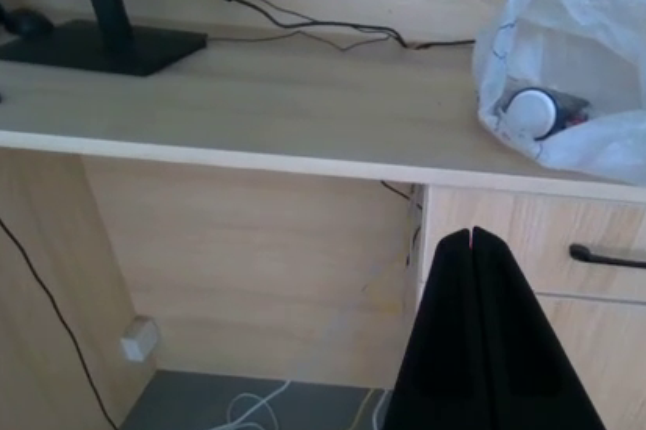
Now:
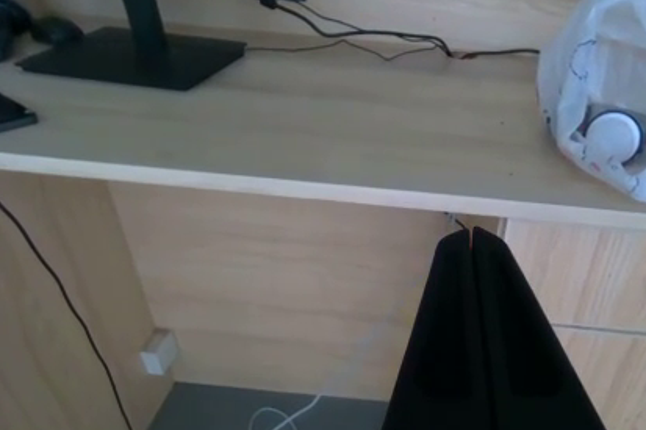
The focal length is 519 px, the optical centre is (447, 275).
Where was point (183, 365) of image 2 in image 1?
[165, 352]
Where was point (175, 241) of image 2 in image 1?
[152, 229]
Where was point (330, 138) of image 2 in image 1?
[274, 116]
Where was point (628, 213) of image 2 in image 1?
[537, 179]
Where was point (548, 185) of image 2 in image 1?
[469, 155]
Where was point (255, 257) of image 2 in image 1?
[229, 244]
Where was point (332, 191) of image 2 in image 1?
[268, 161]
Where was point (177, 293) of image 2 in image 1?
[155, 280]
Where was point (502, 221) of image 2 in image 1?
[425, 187]
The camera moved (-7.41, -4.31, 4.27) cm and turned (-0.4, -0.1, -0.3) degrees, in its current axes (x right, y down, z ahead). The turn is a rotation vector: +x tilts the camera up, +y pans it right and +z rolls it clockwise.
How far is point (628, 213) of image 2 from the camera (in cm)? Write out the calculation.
Match in image 1: (537, 179)
Lens distortion: small
With the camera's turn undone = (537, 179) rotated by (0.4, 0.1, 0.3) degrees = (539, 176)
Parallax in x = 539 - 628 = -89 px
Pixels from centre = 539 - 447 = 92 px
Depth = (focal length · move right - pixels from centre · move ahead) / parallax = (519 · (-7.41) - 92 · 4.27) / (-89) = (-3845.79 - 392.84) / (-89) = -4238.63 / (-89) = 47.6 cm
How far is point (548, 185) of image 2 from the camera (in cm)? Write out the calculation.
Match in image 1: (469, 155)
Lens distortion: small
With the camera's turn undone = (469, 155) rotated by (0.4, 0.1, 0.3) degrees = (471, 151)
Parallax in x = 471 - 548 = -77 px
Pixels from centre = 471 - 447 = 24 px
Depth = (focal length · move right - pixels from centre · move ahead) / parallax = (519 · (-7.41) - 24 · 4.27) / (-77) = (-3845.79 - 102.48) / (-77) = -3948.27 / (-77) = 51.3 cm
